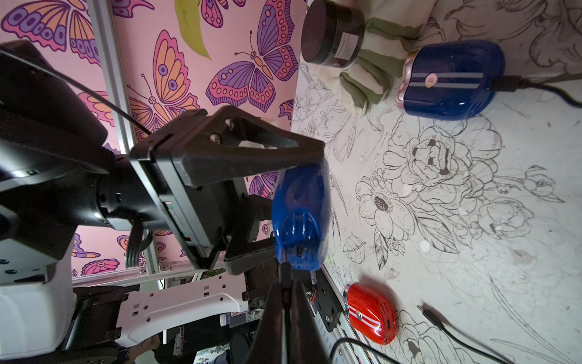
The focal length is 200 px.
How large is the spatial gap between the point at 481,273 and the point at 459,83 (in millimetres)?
145

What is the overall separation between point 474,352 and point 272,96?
1.860 ft

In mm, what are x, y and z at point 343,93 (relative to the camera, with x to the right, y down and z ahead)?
(87, -119, 308)

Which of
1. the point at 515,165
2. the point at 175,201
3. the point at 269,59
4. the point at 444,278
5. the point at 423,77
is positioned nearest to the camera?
the point at 175,201

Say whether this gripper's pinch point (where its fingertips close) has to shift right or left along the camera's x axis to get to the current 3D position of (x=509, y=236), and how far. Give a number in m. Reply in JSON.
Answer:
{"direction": "right", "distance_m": 0.167}

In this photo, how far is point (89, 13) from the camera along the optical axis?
375mm

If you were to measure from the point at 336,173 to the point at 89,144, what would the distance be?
0.310 metres

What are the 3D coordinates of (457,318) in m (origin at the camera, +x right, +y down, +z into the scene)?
(0.159, 0.121, 0.188)

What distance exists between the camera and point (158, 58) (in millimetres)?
457

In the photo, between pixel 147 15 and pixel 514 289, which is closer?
pixel 514 289

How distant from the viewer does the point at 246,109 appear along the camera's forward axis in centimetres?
56.5

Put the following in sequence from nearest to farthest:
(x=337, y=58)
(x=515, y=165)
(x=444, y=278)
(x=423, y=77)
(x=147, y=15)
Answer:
(x=515, y=165)
(x=423, y=77)
(x=444, y=278)
(x=337, y=58)
(x=147, y=15)

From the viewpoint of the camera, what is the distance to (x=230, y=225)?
166mm

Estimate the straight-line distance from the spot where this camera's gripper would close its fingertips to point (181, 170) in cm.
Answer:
7.7

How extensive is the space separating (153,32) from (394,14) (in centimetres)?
47.0

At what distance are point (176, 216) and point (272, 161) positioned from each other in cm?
7.0

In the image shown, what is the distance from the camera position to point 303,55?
300mm

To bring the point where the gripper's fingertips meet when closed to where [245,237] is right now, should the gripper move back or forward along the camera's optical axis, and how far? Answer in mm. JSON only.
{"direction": "forward", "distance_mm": 64}

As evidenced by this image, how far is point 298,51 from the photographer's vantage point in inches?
21.35

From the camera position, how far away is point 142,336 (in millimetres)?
307

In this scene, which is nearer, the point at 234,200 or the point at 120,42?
the point at 234,200

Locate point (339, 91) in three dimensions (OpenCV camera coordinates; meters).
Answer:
(0.085, -0.128, 0.323)

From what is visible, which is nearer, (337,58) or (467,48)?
(467,48)

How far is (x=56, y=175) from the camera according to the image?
0.128 m

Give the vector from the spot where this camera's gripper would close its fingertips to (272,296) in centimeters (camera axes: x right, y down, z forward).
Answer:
(-0.6, -0.5, -1.1)

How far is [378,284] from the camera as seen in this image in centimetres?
27.8

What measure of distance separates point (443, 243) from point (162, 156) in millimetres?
244
